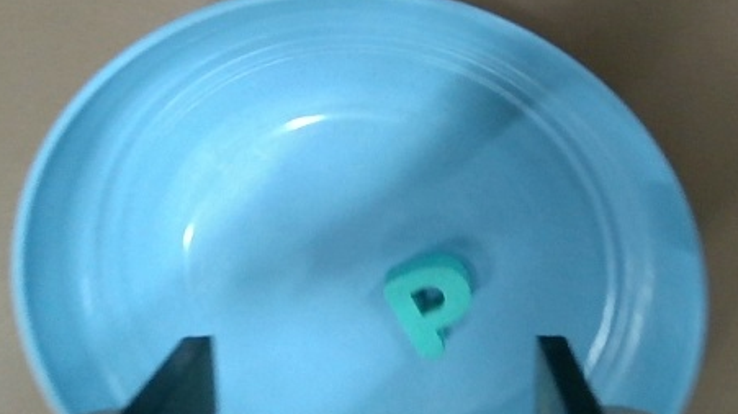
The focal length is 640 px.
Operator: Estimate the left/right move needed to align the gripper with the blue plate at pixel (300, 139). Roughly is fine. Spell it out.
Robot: left by one inch
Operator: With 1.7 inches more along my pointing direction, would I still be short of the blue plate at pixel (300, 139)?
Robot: no
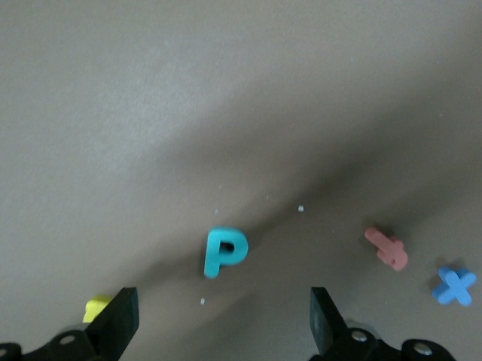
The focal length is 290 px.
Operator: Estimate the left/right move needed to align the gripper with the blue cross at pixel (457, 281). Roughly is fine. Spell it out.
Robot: right by six inches
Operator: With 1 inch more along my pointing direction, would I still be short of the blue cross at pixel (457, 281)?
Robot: yes
